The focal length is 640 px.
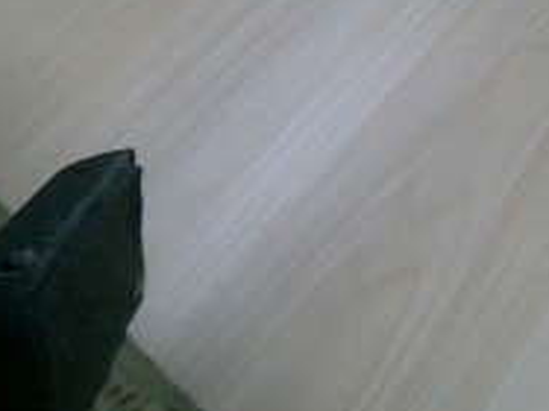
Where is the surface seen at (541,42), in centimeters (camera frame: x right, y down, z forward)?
(12.6, -7.7, 28.9)

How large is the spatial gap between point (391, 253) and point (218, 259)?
69 mm

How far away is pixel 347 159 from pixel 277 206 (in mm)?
37

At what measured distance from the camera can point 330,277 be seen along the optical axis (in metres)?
0.255

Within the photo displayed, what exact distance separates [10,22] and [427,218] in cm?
21.8

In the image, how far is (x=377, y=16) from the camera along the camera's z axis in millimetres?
298

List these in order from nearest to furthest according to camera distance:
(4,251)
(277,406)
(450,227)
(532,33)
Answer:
(4,251) < (277,406) < (450,227) < (532,33)

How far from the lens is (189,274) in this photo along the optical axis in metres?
0.258

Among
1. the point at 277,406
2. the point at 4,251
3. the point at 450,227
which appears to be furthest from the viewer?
the point at 450,227

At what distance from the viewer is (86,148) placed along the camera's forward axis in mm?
281

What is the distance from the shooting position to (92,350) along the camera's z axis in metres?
0.084

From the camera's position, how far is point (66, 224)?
0.258 feet

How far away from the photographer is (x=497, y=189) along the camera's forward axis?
264 millimetres

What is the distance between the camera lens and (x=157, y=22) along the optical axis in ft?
0.994

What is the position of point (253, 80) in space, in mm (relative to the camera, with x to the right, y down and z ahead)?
(-9, -57, 288)

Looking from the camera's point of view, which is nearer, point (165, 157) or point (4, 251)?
point (4, 251)

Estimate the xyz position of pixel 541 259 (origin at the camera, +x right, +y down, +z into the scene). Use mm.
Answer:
(107, 22, 253)

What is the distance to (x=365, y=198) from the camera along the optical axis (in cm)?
26.5

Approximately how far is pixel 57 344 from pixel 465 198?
0.217 meters

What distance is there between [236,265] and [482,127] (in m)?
0.122

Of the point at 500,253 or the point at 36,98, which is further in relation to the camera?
the point at 36,98

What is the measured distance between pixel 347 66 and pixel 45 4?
0.152 m

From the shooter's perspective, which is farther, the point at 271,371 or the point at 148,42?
the point at 148,42
